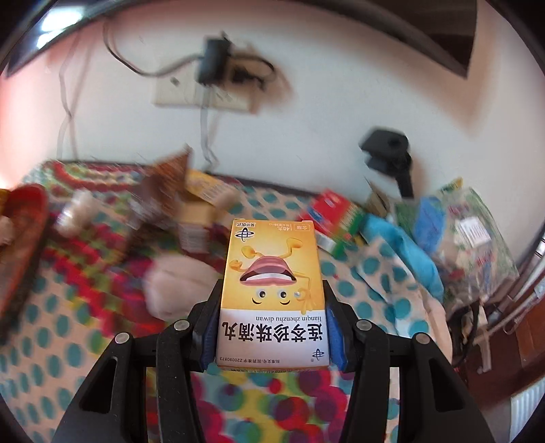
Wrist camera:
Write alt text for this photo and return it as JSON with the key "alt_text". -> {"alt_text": "A black gripper holding a small box with a cartoon face above a cluttered table with a colourful dotted covering."}
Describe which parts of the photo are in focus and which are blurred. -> The box held in the gripper is fairly sharp, while the table and the items behind it are blurred.
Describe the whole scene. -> A black two-fingered gripper holds a small box with a cartoon face over a table with a colourful dotted covering. Various blurred items, including a whitish rounded object and a clear plastic bag, sit on the table. Behind it is a pale wall with an outlet, a plugged-in adapter and cables.
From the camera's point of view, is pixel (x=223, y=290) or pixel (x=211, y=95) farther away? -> pixel (x=211, y=95)
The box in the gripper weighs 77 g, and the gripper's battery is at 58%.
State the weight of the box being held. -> 77 g
